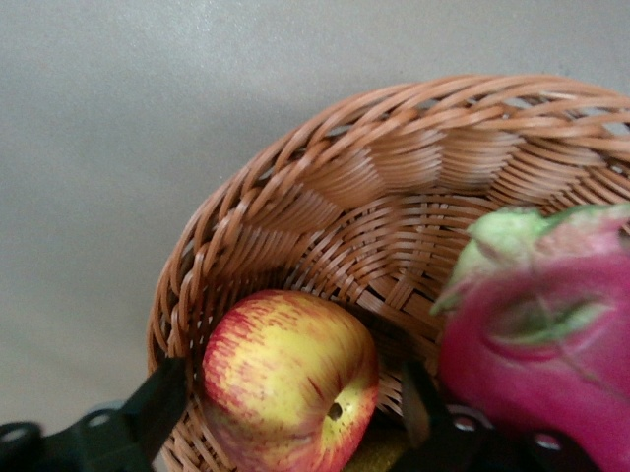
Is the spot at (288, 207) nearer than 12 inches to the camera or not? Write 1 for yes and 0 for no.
1
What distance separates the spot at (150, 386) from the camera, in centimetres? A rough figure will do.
13 centimetres
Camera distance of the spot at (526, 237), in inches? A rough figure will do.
4 inches
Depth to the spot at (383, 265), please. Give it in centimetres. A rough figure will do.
18 centimetres
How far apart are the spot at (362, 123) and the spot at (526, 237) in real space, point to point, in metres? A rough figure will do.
0.06 metres
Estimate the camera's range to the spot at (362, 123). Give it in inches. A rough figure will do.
5 inches
